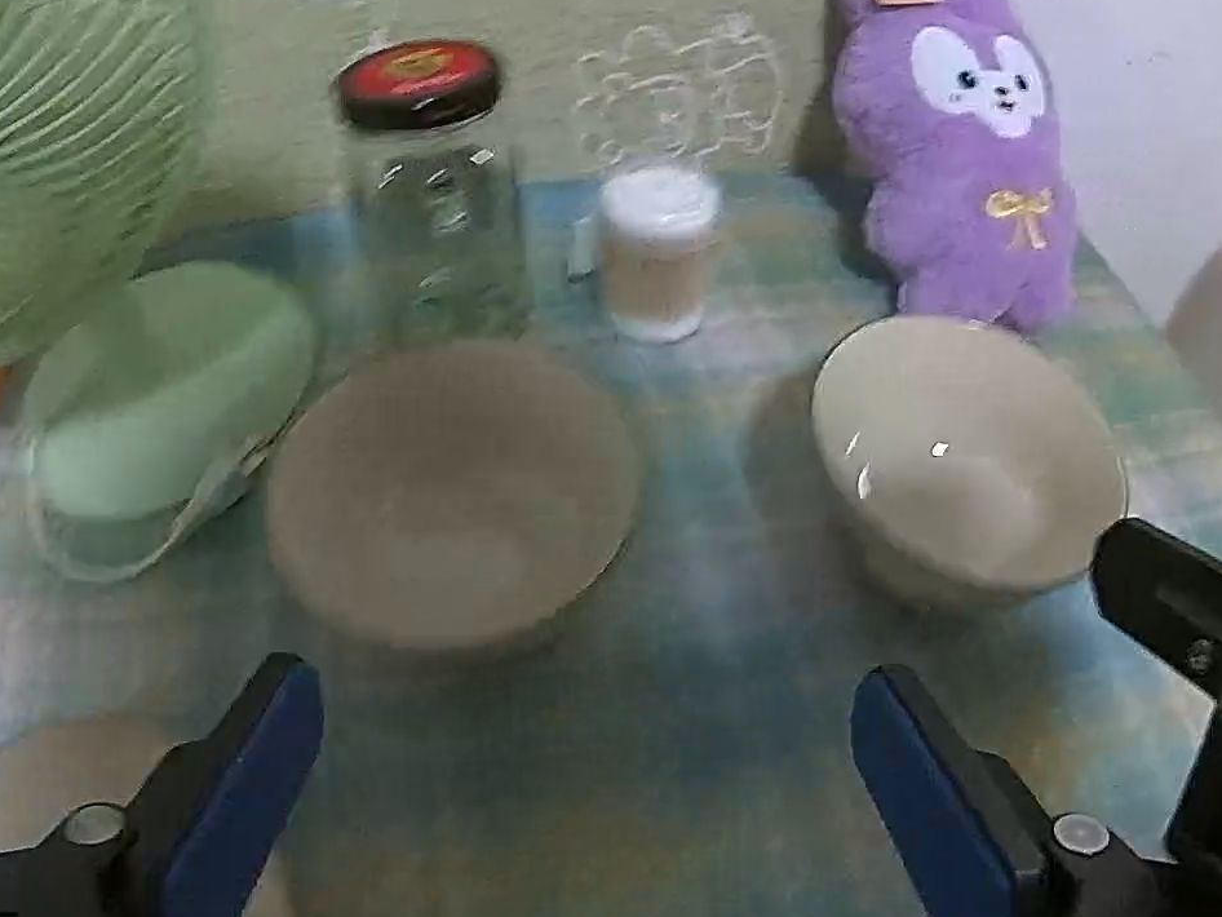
For a two-finger grasp, how wide is the cotton-swab tub at (656, 252)?
a) 9.3 cm
b) 5.4 cm
c) 3.2 cm
d) 16.0 cm
Answer: b
I need the length of the cotton-swab tub at (656, 252).
a) 13.0 cm
b) 5.9 cm
c) 4.0 cm
d) 8.8 cm
Answer: d
Say which is more distant from the camera: the plaid tablecloth at (705, 840) or the purple plush rabbit at (964, 182).
a) the purple plush rabbit
b) the plaid tablecloth
Answer: a
